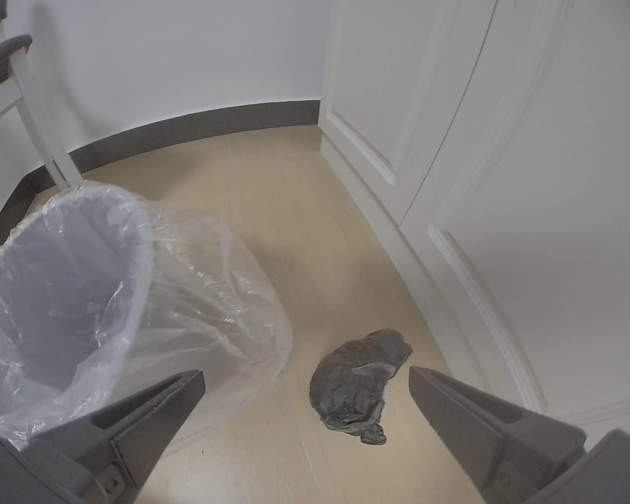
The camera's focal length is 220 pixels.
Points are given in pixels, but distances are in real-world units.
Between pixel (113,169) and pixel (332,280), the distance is 771 millimetres.
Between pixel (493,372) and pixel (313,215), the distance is 426 millimetres.
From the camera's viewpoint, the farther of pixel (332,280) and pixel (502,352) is pixel (332,280).
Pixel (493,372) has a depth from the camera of 217 millimetres.
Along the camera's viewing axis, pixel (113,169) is 544 millimetres out.
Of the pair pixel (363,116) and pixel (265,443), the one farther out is pixel (363,116).
